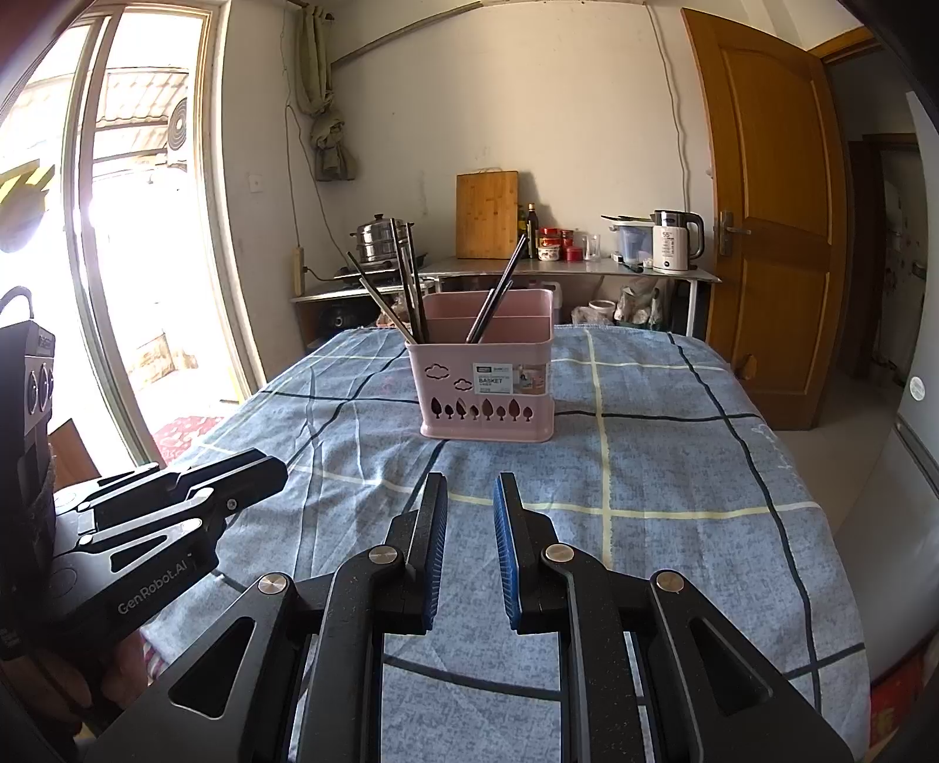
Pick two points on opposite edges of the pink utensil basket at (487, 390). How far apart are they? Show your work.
Actual size ≈ 13.9 cm
Edges: (412, 367), (549, 365)
Size in the image = √((549 − 412)² + (367 − 365)²) = 137 px
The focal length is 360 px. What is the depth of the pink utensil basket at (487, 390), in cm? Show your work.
Distance = focal length × actual size / size in the image = 360 × 13.9 / 137 = 36.5 cm
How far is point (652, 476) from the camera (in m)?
0.294
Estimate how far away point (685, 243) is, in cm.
105.0
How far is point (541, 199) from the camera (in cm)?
151.8
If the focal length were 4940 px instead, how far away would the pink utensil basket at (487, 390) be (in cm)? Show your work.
Distance = focal length × actual size / size in the image = 4940 × 13.9 / 137 = 501.2 cm
